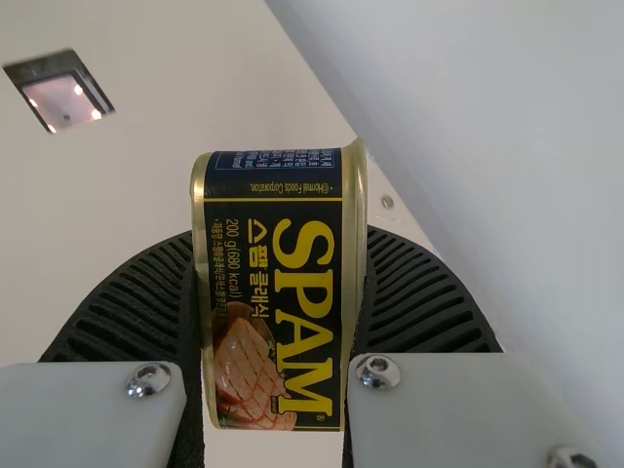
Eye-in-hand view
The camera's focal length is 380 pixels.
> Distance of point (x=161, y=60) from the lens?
338 millimeters
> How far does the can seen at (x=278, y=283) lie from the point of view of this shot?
98 millimeters
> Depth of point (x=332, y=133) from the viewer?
396 millimeters
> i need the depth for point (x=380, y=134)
434 millimeters
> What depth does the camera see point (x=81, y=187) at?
281 millimeters
